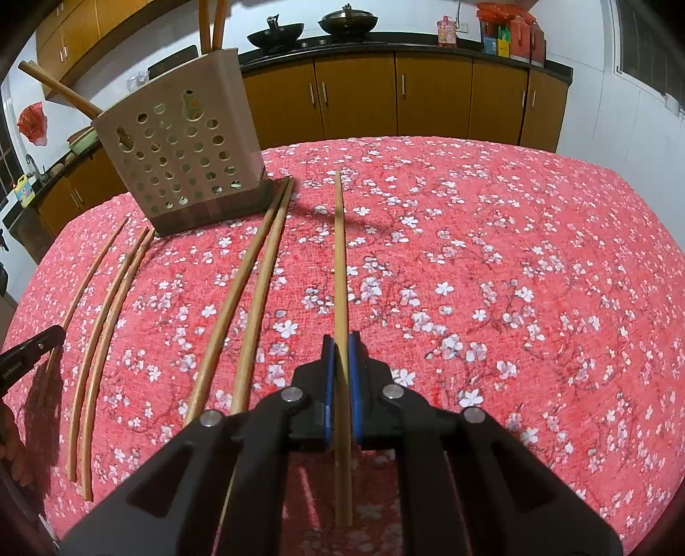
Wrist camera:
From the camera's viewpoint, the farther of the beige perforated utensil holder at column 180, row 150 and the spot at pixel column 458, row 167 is the spot at pixel column 458, row 167.
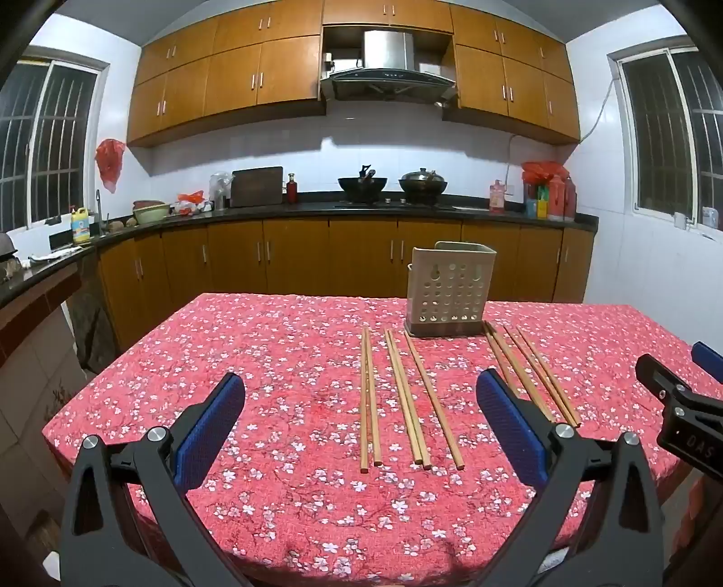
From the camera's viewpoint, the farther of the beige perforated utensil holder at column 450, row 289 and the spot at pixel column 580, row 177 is the spot at pixel column 580, row 177.
